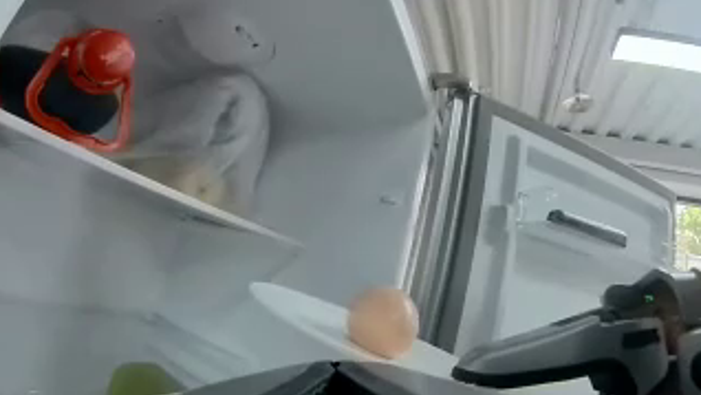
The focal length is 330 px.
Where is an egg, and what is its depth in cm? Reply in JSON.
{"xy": [382, 321], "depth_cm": 17.7}
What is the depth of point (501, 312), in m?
0.364
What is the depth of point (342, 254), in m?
0.446
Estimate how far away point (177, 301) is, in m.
0.541
